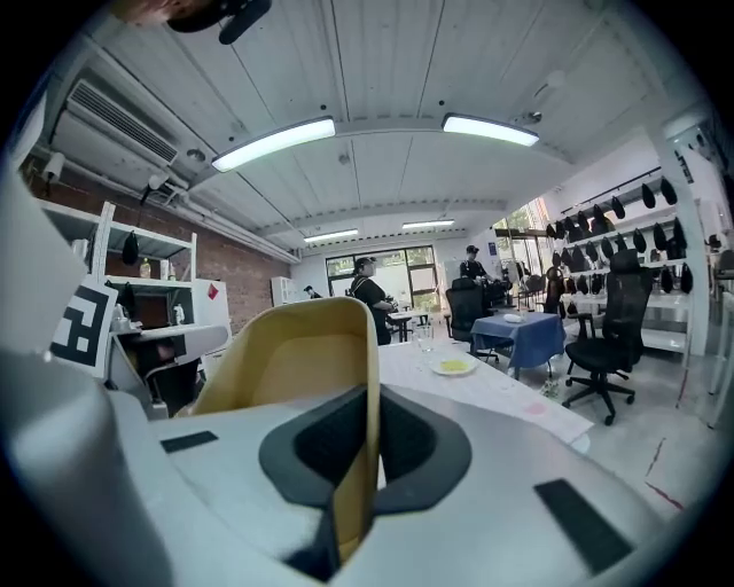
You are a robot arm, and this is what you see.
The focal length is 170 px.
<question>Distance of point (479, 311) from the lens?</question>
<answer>Estimated at 210.2 centimeters.</answer>
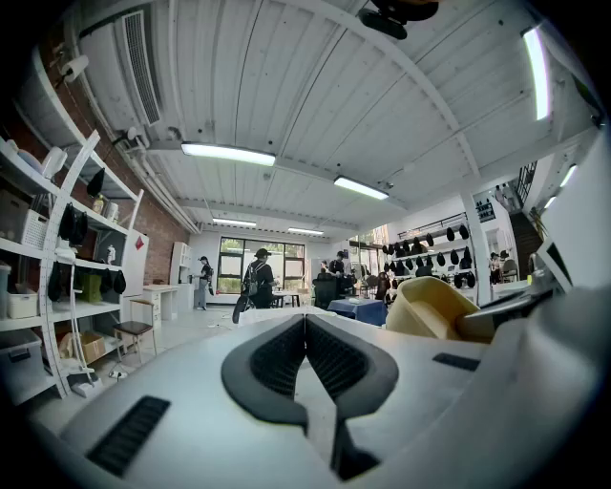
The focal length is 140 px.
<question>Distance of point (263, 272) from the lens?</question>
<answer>Estimated at 222.2 centimeters.</answer>
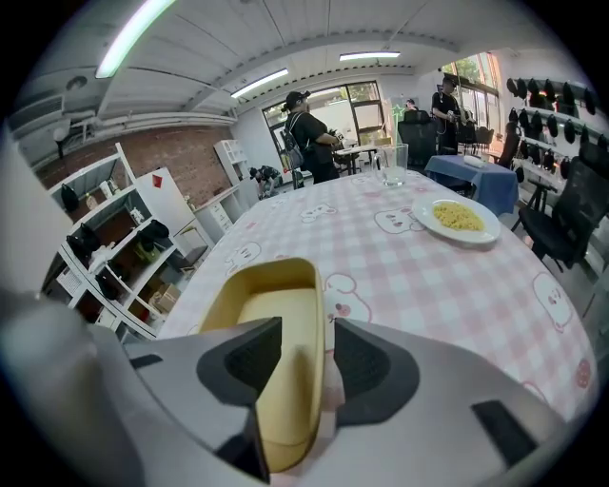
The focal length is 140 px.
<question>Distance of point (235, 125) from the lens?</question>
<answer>Estimated at 346.8 centimeters.</answer>
